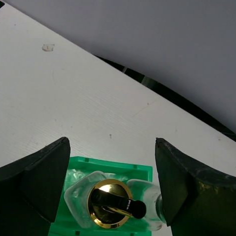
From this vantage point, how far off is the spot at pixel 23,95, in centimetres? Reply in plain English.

The spot at pixel 23,95 has a depth from the camera of 42.9 cm.

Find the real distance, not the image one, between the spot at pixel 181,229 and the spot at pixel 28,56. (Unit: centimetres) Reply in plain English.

The segment joining the spot at pixel 181,229 and the spot at pixel 28,56 has a length of 48.7 cm.

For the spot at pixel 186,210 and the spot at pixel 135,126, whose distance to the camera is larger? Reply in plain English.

In this photo, of the spot at pixel 186,210 and the spot at pixel 135,126, the more distant one is the spot at pixel 135,126.

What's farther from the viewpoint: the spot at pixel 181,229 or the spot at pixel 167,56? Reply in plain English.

From the camera's viewpoint, the farther of the spot at pixel 181,229 and the spot at pixel 167,56 is the spot at pixel 167,56.

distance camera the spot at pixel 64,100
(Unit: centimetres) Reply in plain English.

In camera coordinates, the spot at pixel 64,100 has a depth of 45.0 cm.

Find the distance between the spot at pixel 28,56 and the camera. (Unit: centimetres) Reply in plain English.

From the viewpoint of this photo, the spot at pixel 28,56 is 46.3 cm away.

